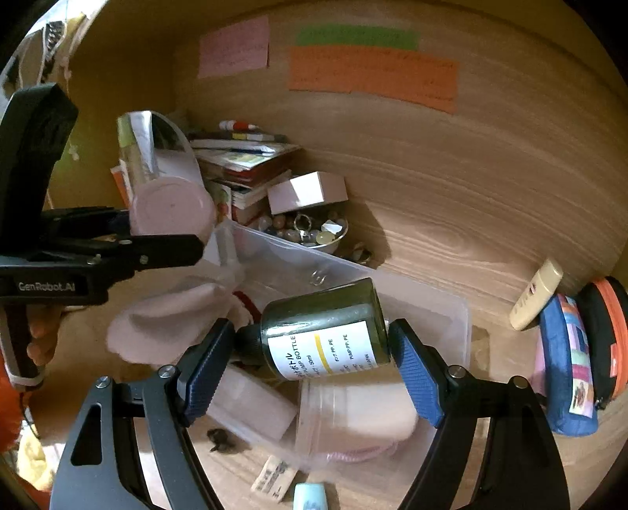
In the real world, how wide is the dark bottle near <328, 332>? about 0.037m
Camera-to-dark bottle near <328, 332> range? about 0.091m
